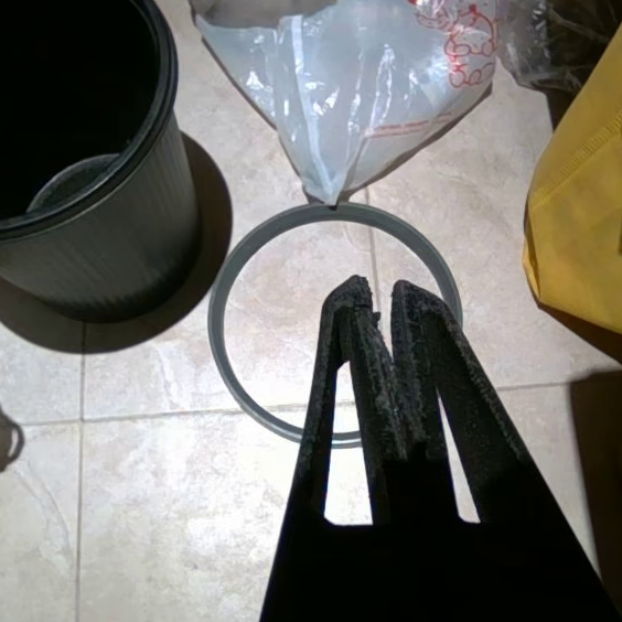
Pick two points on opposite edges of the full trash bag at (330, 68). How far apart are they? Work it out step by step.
Physical size ~ 29.6 cm
Endpoints: (222, 68), (494, 68)
Size in pixels = 494 - 222 = 272 px
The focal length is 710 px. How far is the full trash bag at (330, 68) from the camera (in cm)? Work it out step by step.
Distance = focal length * physical size / size in pixels = 710 * 29.6 / 272 = 77.3 cm
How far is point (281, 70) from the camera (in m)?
0.755
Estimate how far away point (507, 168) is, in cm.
77.5
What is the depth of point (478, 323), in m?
0.715
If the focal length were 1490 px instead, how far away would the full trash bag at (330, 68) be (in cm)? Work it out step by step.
Distance = focal length * physical size / size in pixels = 1490 * 29.6 / 272 = 162.1 cm
